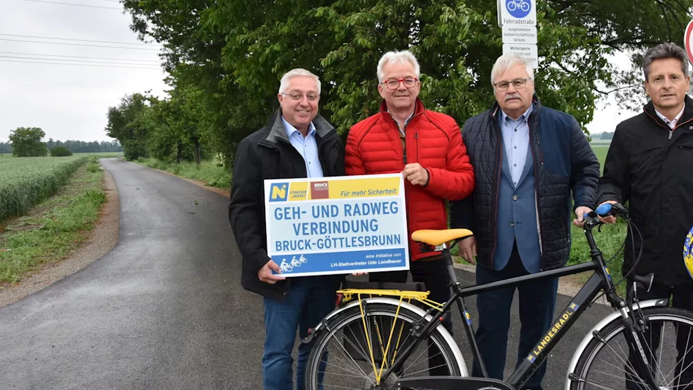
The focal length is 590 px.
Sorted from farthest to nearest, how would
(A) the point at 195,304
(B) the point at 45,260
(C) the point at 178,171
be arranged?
1. (C) the point at 178,171
2. (B) the point at 45,260
3. (A) the point at 195,304

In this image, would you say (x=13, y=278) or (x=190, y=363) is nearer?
(x=190, y=363)

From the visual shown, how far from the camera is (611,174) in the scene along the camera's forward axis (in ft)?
10.1

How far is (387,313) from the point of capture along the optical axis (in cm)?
307

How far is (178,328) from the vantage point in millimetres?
5790

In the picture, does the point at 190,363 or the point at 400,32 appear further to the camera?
the point at 400,32

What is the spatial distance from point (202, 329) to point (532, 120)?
3.86 meters

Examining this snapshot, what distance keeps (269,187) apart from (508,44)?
502cm

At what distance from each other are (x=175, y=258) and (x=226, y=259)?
88 cm

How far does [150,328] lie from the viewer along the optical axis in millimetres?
5816

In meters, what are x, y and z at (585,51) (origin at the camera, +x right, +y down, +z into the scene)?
(5.02, -3.01, 12.30)

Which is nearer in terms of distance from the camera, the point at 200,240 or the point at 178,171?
the point at 200,240

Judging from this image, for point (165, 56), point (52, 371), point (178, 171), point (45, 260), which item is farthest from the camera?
point (178, 171)

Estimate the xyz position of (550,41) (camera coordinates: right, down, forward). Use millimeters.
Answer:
(3406, -2554, 9812)

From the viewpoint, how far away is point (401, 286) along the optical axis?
313 cm

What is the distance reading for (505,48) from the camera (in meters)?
7.16

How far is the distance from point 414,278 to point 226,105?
1736cm

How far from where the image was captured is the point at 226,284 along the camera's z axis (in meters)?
7.72

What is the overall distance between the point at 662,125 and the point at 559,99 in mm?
7262

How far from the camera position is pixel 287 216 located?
10.3 feet

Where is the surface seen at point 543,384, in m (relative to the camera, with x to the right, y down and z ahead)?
(1.35, 1.30, 3.97)

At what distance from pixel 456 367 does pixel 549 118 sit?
1442 mm

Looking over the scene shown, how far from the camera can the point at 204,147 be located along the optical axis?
45199 millimetres
